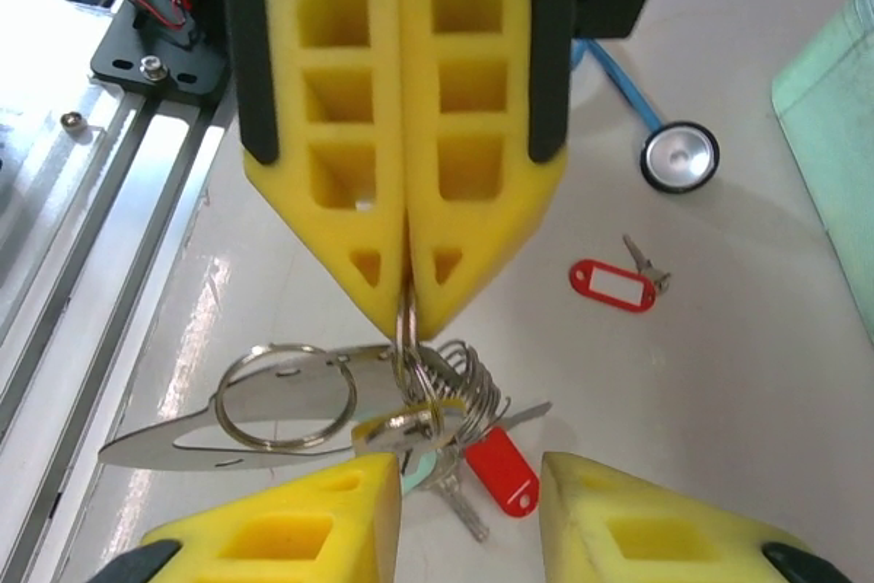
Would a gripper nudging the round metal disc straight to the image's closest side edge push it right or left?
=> right
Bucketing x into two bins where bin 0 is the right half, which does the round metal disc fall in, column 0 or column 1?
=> column 0
